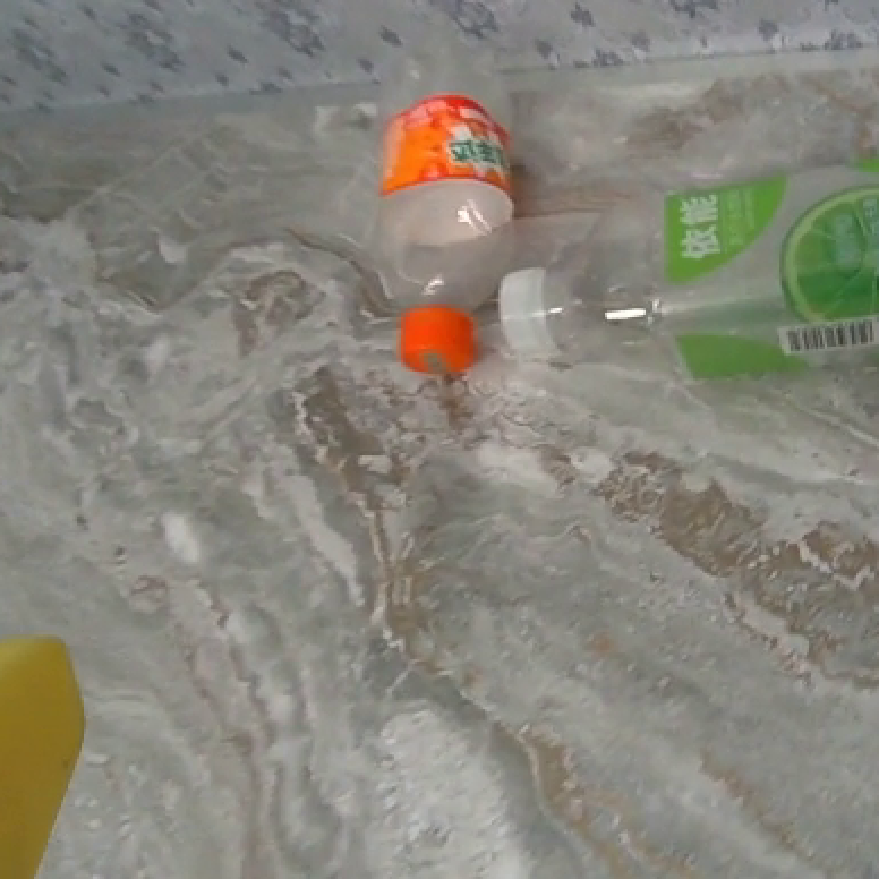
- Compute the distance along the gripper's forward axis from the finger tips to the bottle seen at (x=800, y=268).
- about 18.5 cm
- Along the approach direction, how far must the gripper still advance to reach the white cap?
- about 23.2 cm
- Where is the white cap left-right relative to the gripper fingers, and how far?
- 0.7 cm to the right
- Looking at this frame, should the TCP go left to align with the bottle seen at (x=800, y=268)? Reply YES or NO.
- NO
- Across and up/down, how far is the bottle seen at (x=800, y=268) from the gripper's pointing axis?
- 9.1 cm to the right, then 2.5 cm down
